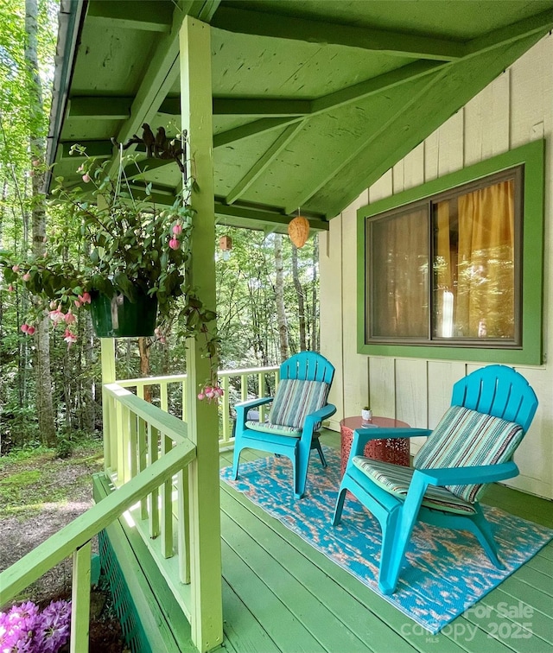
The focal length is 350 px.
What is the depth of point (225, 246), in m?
3.303
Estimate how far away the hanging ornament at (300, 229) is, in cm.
352.9
